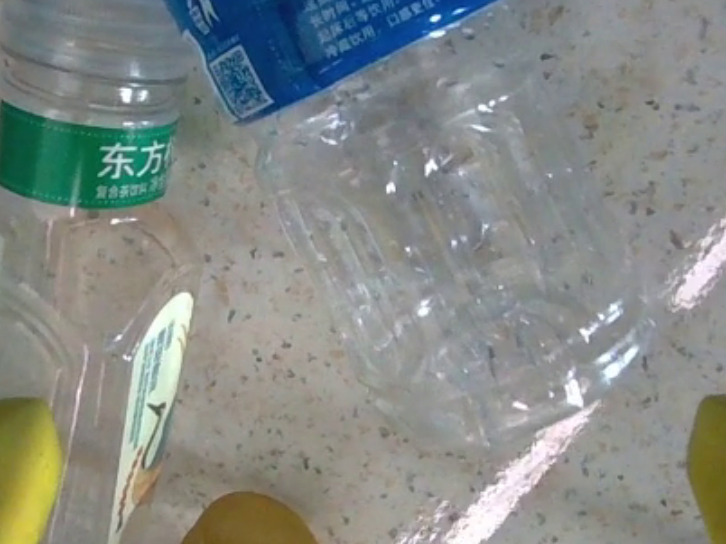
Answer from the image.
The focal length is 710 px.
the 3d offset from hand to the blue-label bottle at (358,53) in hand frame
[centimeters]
Left by 0.2 centimetres; up by 3.8 centimetres; forward by 4.4 centimetres.

